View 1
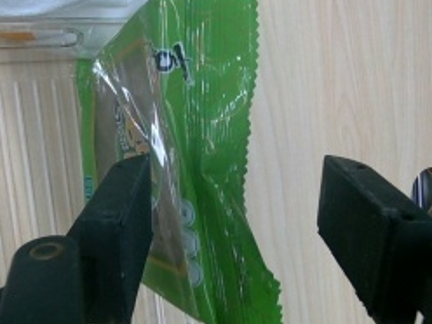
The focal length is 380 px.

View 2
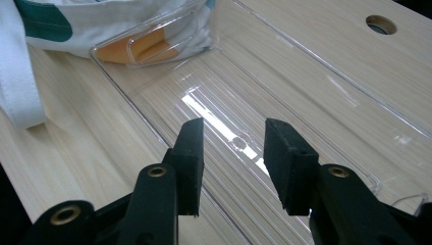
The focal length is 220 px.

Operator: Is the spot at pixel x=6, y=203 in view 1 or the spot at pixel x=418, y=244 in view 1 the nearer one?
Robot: The spot at pixel x=418, y=244 in view 1, I think.
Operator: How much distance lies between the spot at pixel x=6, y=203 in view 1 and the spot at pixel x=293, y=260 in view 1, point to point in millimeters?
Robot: About 202 mm, straight-line.
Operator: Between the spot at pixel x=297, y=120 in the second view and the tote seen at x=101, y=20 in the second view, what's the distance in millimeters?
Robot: That's roughly 225 mm.
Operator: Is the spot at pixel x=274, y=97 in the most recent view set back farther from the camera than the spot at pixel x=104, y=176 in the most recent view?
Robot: yes
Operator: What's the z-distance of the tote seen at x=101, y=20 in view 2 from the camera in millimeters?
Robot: Maybe 201 mm.
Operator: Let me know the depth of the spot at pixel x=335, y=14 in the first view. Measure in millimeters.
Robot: It's roughly 293 mm from the lens.
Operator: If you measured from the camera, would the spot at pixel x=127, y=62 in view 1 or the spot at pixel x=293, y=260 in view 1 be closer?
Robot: Going with the spot at pixel x=127, y=62 in view 1.
